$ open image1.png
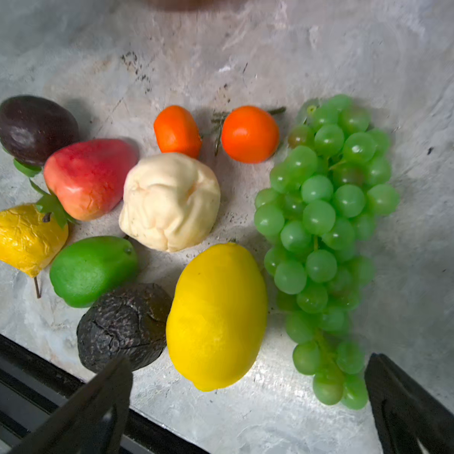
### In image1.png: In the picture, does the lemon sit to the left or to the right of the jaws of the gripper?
left

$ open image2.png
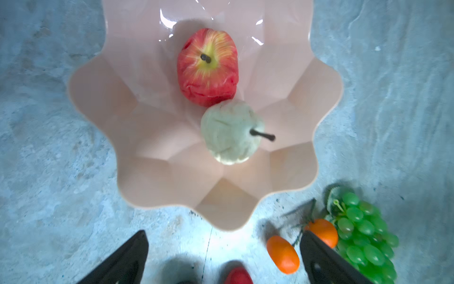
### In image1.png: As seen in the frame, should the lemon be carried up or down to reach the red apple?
up

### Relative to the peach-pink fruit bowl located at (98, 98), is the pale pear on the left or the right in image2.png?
right

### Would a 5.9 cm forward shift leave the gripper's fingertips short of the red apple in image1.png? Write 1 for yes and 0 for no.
1

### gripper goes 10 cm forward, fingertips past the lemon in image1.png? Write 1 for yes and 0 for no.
1

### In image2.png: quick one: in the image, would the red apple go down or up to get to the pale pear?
down

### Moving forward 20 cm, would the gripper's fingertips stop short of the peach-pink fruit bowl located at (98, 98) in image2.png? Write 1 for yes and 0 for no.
0

